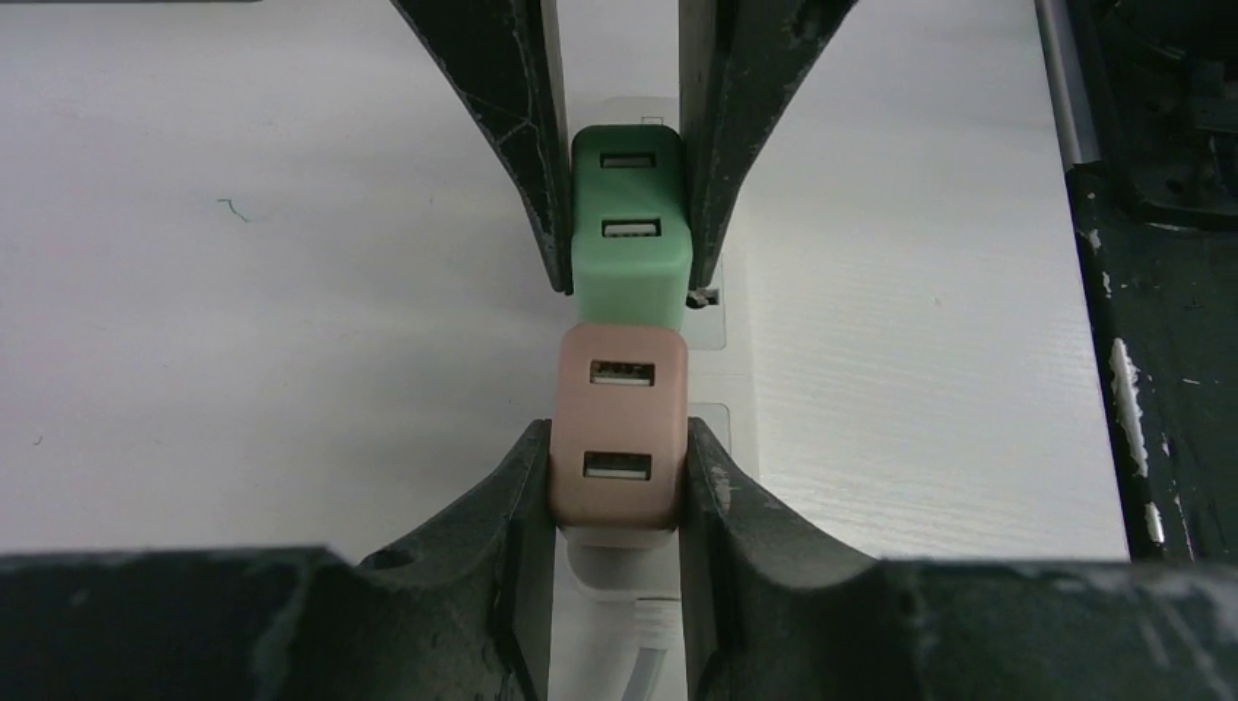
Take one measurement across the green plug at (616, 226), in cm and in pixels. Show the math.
Physical span ≈ 2.3 cm
Opposite edges: (574, 226), (688, 226)
Apparent span = 688 - 574 = 114 px
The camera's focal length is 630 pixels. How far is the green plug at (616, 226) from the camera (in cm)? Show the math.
Distance = focal length · physical span / apparent span = 630 · 2.3 / 114 = 12.7 cm
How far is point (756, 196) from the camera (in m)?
0.235
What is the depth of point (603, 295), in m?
0.130
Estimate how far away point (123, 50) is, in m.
0.263
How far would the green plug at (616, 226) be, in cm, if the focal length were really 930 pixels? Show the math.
Distance = focal length · physical span / apparent span = 930 · 2.3 / 114 = 18.8 cm
